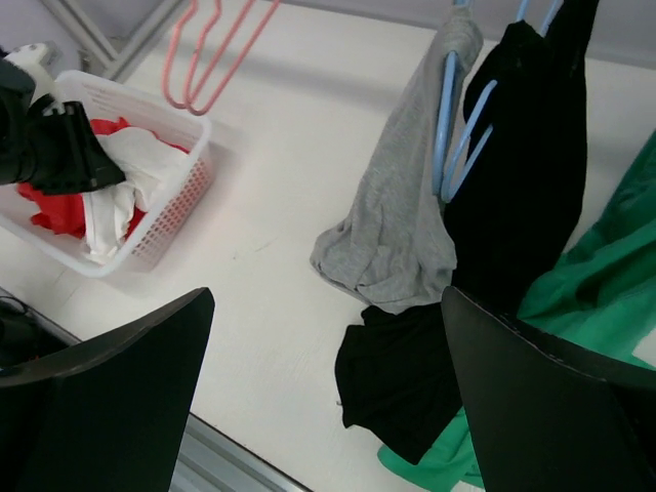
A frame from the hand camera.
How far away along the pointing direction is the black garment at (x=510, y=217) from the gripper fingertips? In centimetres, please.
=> 23.5 cm
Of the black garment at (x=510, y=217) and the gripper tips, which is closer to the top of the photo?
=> The black garment at (x=510, y=217)
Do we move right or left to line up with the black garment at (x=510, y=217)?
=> Right
